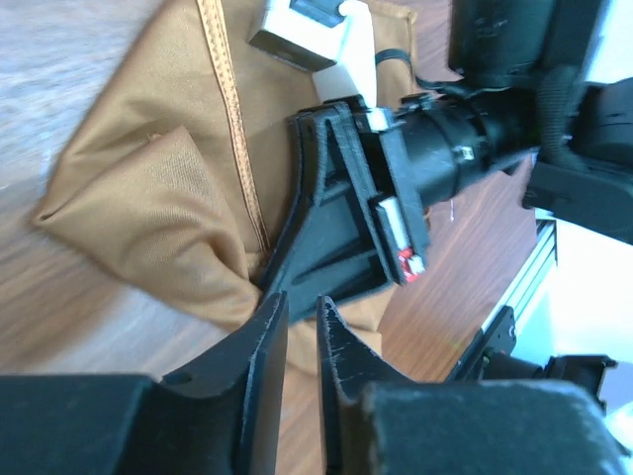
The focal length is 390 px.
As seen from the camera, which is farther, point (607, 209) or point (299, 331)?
point (607, 209)

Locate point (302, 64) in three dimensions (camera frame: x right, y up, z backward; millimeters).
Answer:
(-12, 99, -217)

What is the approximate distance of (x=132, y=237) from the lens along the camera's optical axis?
0.559ft

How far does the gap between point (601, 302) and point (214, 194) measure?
68.8cm

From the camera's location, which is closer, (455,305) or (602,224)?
(602,224)

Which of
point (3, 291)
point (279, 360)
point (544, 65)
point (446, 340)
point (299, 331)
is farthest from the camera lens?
point (446, 340)

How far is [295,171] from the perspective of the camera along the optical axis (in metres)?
0.232

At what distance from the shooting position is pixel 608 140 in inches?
7.22

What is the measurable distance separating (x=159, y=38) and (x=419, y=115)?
5.37 inches

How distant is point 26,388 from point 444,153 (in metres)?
0.204

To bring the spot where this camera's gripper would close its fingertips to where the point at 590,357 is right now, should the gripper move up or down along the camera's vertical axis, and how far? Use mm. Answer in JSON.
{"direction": "down", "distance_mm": 94}

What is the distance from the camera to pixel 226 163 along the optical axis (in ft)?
0.684

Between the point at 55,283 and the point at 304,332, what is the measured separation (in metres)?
0.122

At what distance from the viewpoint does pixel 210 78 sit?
0.639 feet

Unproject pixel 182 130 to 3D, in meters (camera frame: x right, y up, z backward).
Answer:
(-0.066, 0.052, -0.181)

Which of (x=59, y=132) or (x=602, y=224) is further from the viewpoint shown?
(x=602, y=224)

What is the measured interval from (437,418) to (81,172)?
0.177 meters

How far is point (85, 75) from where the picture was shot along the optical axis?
0.159m

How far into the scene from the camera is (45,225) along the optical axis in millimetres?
153

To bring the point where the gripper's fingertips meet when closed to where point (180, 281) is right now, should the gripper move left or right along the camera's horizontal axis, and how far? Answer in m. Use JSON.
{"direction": "left", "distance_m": 0.061}

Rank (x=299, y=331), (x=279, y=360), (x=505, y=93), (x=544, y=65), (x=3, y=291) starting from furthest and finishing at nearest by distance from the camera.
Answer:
(x=505, y=93)
(x=544, y=65)
(x=3, y=291)
(x=299, y=331)
(x=279, y=360)

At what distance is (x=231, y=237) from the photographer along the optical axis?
0.199 m

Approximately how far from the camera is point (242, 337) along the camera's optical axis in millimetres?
99

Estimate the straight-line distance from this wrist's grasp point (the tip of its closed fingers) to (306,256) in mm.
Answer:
63

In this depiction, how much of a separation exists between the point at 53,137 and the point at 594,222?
0.838ft

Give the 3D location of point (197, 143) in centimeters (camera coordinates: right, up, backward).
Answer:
(-6.4, 4.9, -19.7)

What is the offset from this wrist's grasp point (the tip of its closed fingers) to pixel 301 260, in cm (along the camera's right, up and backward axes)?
(-0.4, 1.4, -6.1)
